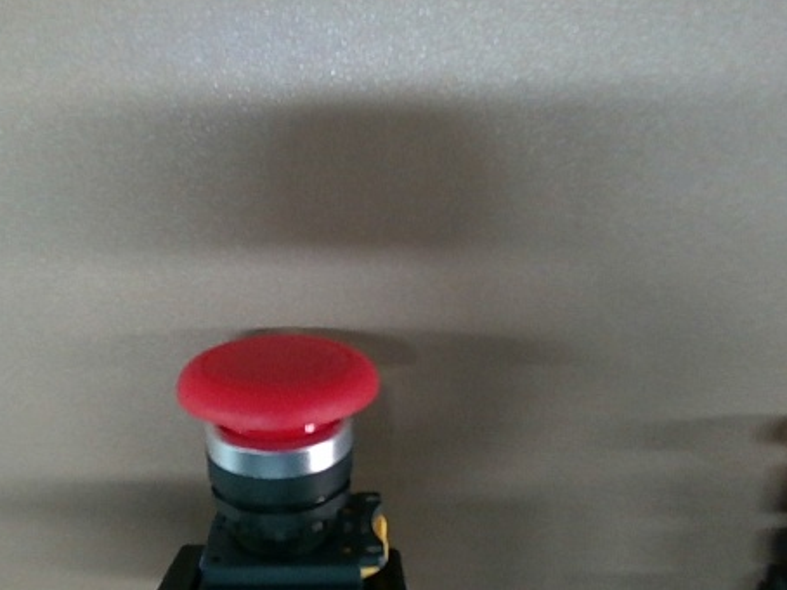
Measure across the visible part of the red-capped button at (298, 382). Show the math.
Physical span ≈ 3.8 cm
Edges: (188, 411), (373, 364)
Span in the image = √((373 - 188)² + (411 - 364)²) = 191 px
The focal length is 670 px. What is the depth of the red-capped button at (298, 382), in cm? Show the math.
Distance from the camera = focal length × physical span / span in the image = 670 × 3.8 / 191 = 13.3 cm
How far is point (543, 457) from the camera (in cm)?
15.8
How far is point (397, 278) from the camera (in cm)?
14.9
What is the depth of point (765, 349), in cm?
14.5
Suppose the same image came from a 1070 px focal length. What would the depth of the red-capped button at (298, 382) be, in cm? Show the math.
Distance from the camera = focal length × physical span / span in the image = 1070 × 3.8 / 191 = 21.3 cm
